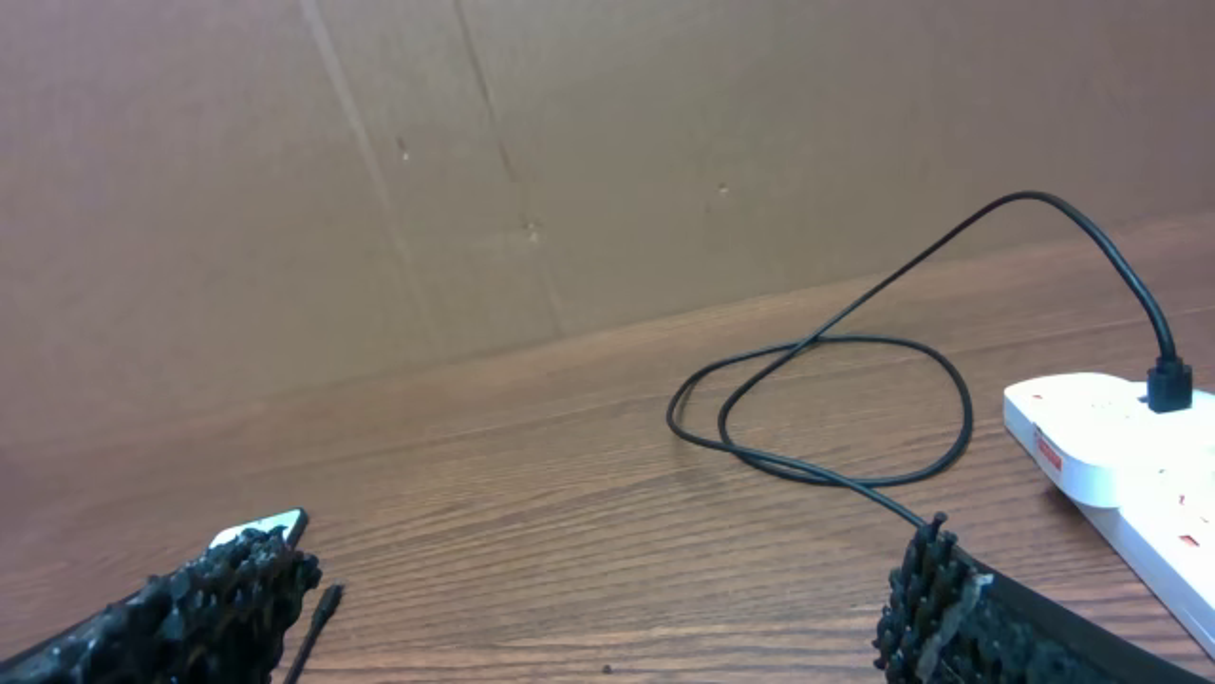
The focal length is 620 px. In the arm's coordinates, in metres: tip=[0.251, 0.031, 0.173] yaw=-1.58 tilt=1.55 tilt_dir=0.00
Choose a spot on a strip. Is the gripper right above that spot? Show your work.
Strip: at (1121, 447)
Spot straight below the gripper: below the image
Gap right in the image ≈ 0.188 m
Gap up in the image ≈ 0.142 m
Image right, in the arm's axes = (cos(yaw), sin(yaw)) = (cos(-1.58), sin(-1.58)) = (-0.009, -1.000)
Image up, in the arm's axes = (-sin(yaw), cos(yaw)) = (1.000, -0.009)
Move = gap right × image right + gap up × image up = 0.188 × (-0.009, -1.000) + 0.142 × (1.000, -0.009) = (0.140, -0.189) m
New position = tip + move = (0.251, 0.031) + (0.140, -0.189) = (0.391, -0.158) m
Distance to move = √(0.140² + (-0.189)²) = 0.235 m
Lined up (within 0.02 m)? 0.235 ≥ 0.02, so no
